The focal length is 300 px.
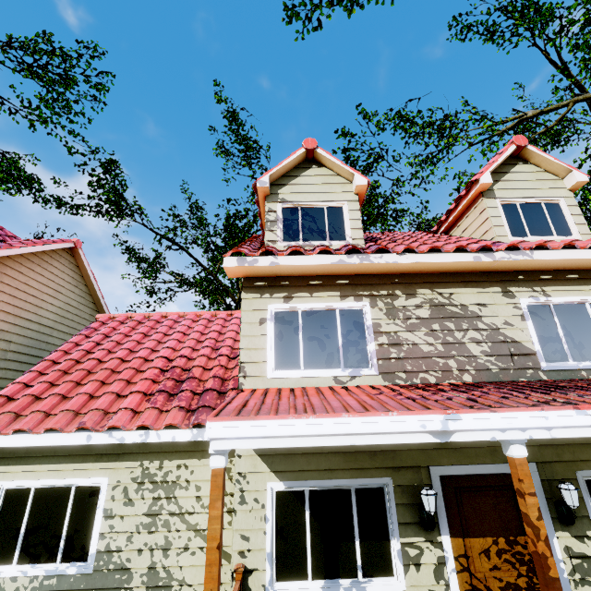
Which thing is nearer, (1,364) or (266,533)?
(266,533)

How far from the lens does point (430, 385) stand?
5.00m

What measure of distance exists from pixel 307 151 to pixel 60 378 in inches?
303

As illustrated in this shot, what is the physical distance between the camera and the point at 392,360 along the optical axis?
5.43 metres

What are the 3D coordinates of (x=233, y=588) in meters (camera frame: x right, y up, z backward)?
(-0.89, -4.19, -4.23)

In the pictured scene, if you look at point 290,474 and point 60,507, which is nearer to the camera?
point 290,474

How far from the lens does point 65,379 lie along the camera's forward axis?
664cm

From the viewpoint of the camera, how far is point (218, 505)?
3.05 metres

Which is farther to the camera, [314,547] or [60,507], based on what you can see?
[60,507]

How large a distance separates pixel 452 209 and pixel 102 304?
13152 millimetres

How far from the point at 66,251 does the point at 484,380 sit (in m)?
13.2

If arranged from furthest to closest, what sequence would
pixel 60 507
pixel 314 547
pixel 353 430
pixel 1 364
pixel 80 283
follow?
pixel 80 283, pixel 1 364, pixel 60 507, pixel 314 547, pixel 353 430

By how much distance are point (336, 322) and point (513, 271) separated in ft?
12.7

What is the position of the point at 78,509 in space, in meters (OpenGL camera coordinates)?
(-3.94, -3.87, -5.35)

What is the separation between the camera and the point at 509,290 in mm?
5949

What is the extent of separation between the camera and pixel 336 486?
15.4ft

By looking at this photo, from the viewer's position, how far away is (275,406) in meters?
3.63

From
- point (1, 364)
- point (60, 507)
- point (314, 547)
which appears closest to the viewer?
point (314, 547)

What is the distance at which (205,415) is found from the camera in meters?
5.50

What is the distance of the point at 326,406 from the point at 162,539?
4287 millimetres

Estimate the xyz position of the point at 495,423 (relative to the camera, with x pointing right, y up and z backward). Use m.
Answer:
(2.16, -1.38, -3.19)

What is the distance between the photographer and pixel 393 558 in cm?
439

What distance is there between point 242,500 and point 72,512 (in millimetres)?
3351
